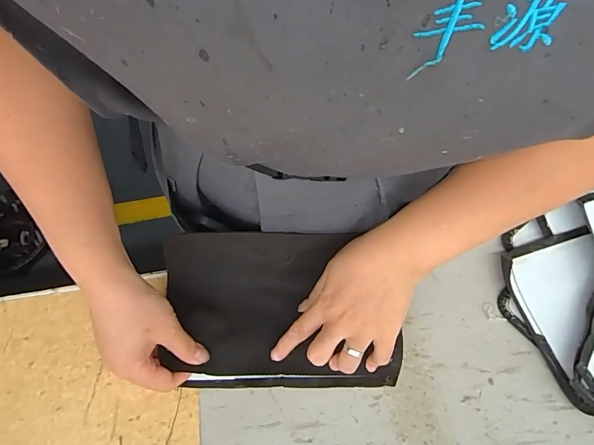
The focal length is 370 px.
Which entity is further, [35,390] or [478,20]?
[35,390]

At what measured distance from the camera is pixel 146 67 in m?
0.139

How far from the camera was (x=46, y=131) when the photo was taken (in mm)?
254

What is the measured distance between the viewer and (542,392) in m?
0.320

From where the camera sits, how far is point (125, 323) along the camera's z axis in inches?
11.07

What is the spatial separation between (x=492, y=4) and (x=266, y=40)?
0.210 ft

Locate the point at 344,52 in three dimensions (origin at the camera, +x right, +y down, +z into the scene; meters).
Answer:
(0.015, -0.053, 0.114)

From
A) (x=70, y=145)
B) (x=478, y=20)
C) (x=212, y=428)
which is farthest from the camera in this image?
(x=212, y=428)

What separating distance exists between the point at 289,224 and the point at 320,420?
17.2cm

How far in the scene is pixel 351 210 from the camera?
31.2cm

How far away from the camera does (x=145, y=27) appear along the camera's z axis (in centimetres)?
11.9

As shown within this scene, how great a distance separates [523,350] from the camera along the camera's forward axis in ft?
1.102

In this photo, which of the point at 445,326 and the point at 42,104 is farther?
the point at 445,326

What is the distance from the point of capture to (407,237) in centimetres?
26.9

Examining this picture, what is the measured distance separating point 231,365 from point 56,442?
16.0 cm

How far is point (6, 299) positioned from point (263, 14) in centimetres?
41.1

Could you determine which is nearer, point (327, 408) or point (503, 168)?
point (503, 168)

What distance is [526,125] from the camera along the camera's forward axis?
5.59 inches

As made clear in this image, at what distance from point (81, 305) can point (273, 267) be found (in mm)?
199

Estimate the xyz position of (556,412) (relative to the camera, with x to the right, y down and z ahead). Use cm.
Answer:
(22.0, 16.2, 31.3)

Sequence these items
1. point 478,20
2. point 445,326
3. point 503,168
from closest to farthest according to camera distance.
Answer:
point 478,20
point 503,168
point 445,326

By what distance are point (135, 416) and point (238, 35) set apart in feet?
1.097

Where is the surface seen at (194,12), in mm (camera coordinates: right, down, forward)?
(-31, -64, 112)
